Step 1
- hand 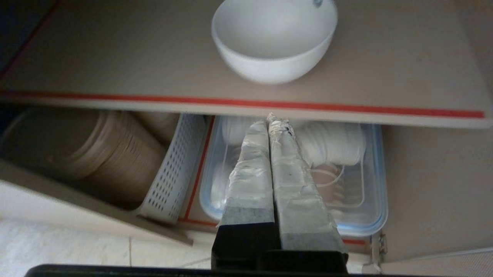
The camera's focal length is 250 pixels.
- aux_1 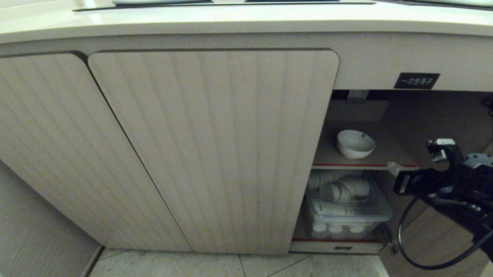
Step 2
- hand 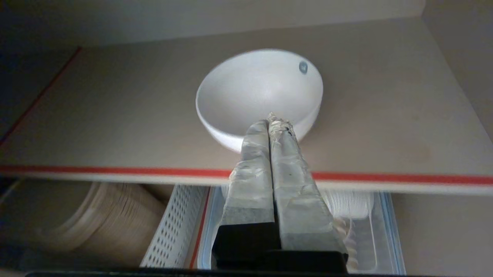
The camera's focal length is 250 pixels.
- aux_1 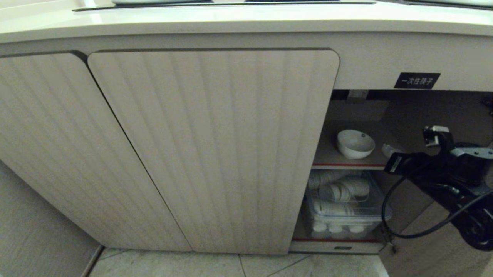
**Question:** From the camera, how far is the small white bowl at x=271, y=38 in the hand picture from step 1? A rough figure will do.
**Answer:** That's 0.29 m.

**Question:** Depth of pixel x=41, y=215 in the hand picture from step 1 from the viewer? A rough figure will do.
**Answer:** 0.40 m.

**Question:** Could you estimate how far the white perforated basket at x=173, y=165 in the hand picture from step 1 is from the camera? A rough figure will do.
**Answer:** It's about 0.55 m away.

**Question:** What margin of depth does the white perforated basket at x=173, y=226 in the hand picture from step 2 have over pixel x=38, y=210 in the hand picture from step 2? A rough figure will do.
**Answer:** Close to 0.15 m.

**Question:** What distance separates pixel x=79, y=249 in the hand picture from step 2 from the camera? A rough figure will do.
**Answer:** About 0.37 m from the camera.

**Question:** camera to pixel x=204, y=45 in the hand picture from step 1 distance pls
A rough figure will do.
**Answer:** Somewhere near 0.32 m.

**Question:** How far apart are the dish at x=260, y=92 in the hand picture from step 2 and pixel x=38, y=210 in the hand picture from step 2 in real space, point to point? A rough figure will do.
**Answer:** Looks like 0.39 m.

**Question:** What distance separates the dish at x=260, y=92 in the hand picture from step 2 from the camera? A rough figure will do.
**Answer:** It's roughly 0.29 m from the lens.

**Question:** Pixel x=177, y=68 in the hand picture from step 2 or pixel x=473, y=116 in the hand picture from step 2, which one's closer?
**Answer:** Pixel x=473, y=116 in the hand picture from step 2.

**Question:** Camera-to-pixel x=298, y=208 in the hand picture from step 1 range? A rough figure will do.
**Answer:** 0.08 m or so.

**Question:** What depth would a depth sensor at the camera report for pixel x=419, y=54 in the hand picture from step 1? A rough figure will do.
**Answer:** Roughly 0.27 m.

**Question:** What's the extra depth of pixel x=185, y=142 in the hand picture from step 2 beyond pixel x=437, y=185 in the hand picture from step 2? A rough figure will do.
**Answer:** By about 0.08 m.

